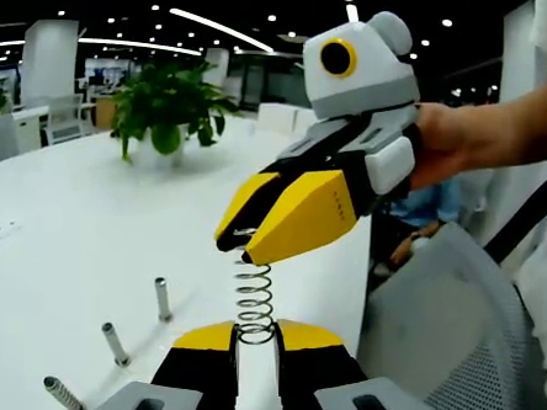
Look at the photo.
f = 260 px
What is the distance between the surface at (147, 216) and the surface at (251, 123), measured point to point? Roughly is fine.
~132 centimetres
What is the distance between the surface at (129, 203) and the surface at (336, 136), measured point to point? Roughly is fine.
~46 centimetres
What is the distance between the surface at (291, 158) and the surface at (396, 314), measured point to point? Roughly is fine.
~24 centimetres
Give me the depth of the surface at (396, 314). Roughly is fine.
~27 centimetres
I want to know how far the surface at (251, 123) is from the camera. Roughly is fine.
~164 centimetres
